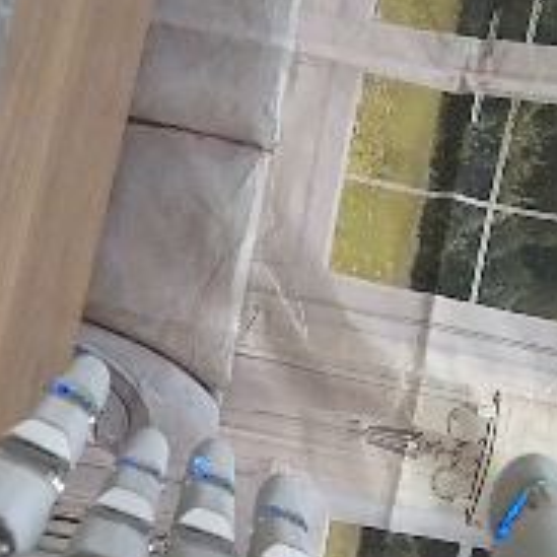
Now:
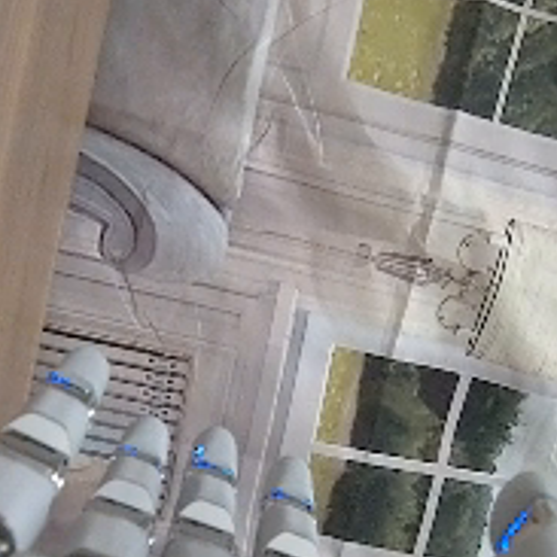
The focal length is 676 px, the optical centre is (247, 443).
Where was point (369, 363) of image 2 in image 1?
[367, 536]
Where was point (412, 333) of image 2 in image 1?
[408, 504]
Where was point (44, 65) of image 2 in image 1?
[36, 280]
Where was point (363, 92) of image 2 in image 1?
[344, 282]
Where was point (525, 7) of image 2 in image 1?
[490, 203]
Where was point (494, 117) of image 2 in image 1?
[471, 298]
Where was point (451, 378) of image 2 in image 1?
[452, 549]
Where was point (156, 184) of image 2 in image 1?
[149, 371]
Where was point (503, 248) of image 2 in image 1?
[491, 419]
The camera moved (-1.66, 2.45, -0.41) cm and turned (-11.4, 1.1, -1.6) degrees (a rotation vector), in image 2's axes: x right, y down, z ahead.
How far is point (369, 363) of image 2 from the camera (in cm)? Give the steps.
Same point in image 1: (367, 536)
Lens distortion: small, but non-square pixels can throw off triangulation
Estimated depth ≈ 59.8 cm
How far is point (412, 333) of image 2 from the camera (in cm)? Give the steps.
Same point in image 1: (408, 504)
Lens distortion: small, but non-square pixels can throw off triangulation
Estimated depth ≈ 59.2 cm
